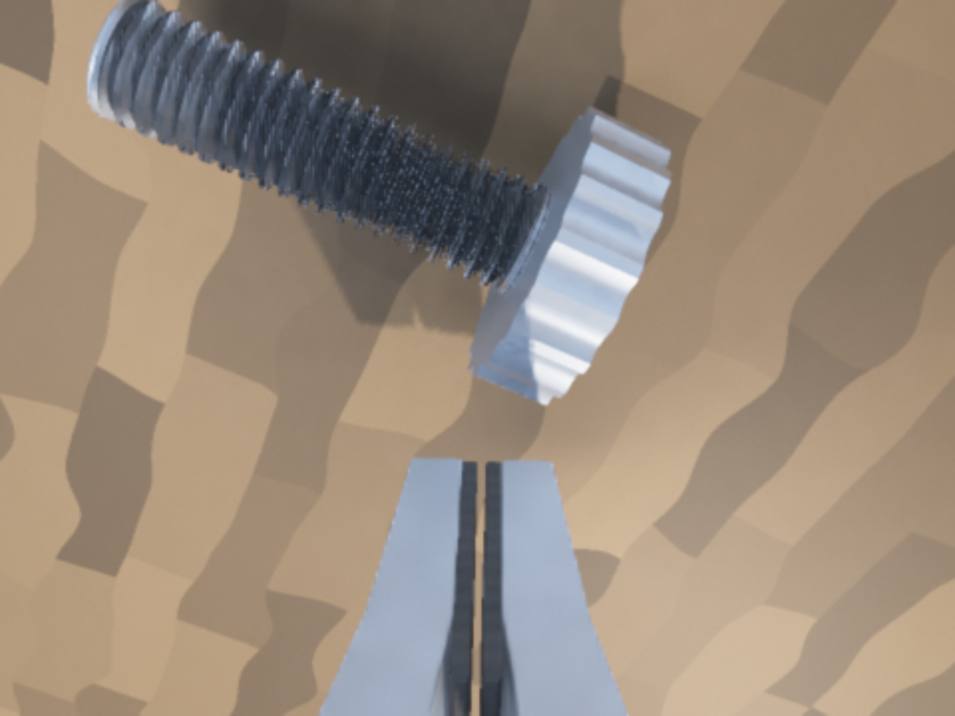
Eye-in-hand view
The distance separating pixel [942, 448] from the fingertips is 6 centimetres.
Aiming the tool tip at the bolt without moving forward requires 1 centimetre left and 4 centimetres up.
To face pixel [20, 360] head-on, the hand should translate 6 centimetres left and 1 centimetre up.
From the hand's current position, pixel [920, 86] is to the right.
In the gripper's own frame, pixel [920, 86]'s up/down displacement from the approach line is 5 centimetres up.
